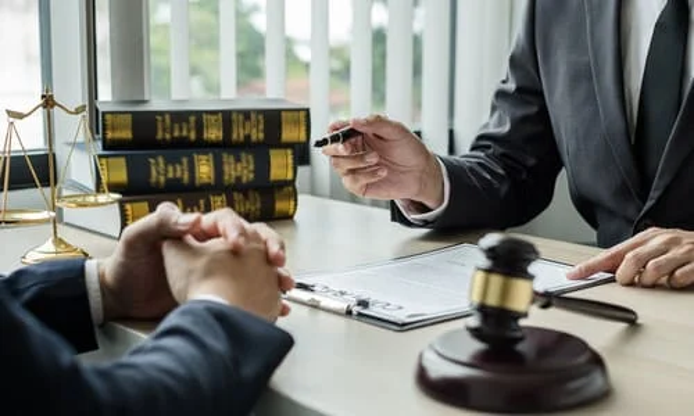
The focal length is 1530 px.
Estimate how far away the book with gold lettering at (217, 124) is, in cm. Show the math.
Endpoints: (99, 125), (310, 121)
Physical size ≈ 23.2 cm
Size in the image = √((310 − 99)² + (125 − 121)²) = 211 px
Distance = focal length × physical size / size in the image = 1530 × 23.2 / 211 = 168.2 cm
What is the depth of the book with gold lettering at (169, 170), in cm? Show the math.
Endpoints: (69, 168), (296, 173)
Physical size ≈ 24.8 cm
Size in the image = √((296 − 69)² + (173 − 168)²) = 227 px
Distance = focal length × physical size / size in the image = 1530 × 24.8 / 227 = 167.2 cm
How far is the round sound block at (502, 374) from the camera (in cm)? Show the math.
Endpoints: (416, 374), (606, 367)
Physical size ≈ 13.6 cm
Size in the image = √((606 − 416)² + (374 − 367)²) = 190 px
Distance = focal length × physical size / size in the image = 1530 × 13.6 / 190 = 109.5 cm
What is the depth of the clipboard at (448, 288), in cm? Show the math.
Endpoints: (297, 282), (611, 276)
Physical size ≈ 28.4 cm
Size in the image = √((611 − 297)² + (282 − 276)²) = 314 px
Distance = focal length × physical size / size in the image = 1530 × 28.4 / 314 = 138.4 cm
